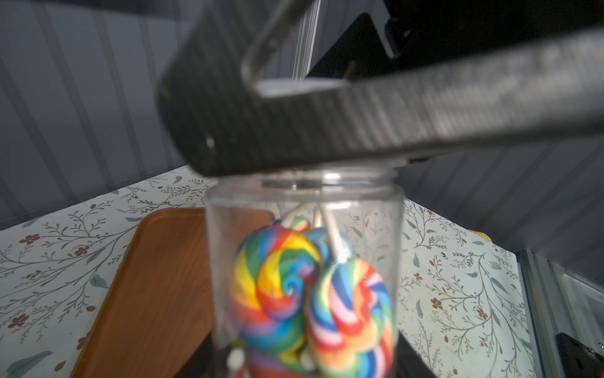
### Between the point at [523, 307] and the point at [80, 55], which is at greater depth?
point at [523, 307]

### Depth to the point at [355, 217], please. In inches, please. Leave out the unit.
2.2

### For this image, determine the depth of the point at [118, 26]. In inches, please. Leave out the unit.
12.6

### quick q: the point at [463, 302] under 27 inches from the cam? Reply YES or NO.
YES

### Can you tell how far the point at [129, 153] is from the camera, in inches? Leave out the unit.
16.1

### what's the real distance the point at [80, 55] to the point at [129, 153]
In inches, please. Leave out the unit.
6.2

